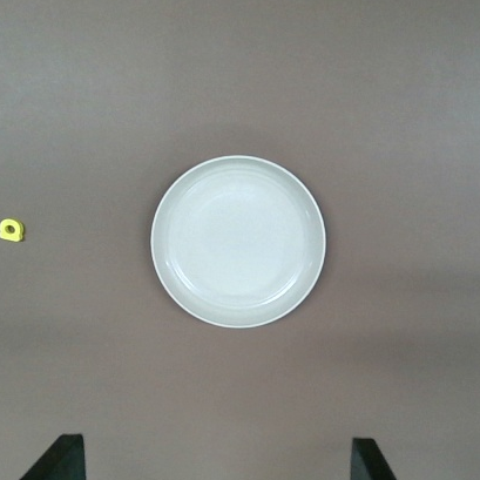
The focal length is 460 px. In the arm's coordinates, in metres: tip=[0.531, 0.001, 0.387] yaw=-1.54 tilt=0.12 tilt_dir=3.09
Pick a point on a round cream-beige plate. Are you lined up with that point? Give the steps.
Round cream-beige plate: pixel (237, 241)
Spot straight below the gripper: (242, 257)
Offset right in the picture ~ -0.005 m
Offset up in the picture ~ 0.020 m
Picture right, in the arm's axes = (cos(yaw), sin(yaw)) = (cos(-1.54), sin(-1.54)) = (0.031, -1.000)
Picture up, in the arm's axes = (-sin(yaw), cos(yaw)) = (1.000, 0.031)
Move = offset right * picture right + offset up * picture up = -0.005 * (0.031, -1.000) + 0.020 * (1.000, 0.031) = (0.020, 0.006) m
Goal = tip + move = (0.531, 0.001) + (0.020, 0.006) = (0.551, 0.007) m
Distance to move = sqrt(0.020**2 + 0.006**2) = 0.021 m
Lined up (within 0.02 m)? 0.021 >= 0.02, so no
